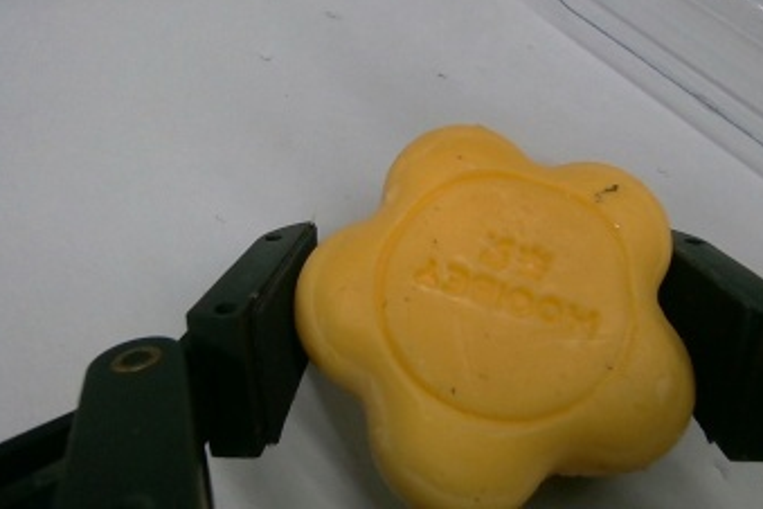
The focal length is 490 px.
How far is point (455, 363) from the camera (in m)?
0.06
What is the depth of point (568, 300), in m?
0.06
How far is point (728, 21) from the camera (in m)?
0.14
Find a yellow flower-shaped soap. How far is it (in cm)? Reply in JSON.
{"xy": [498, 329], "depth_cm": 6.0}
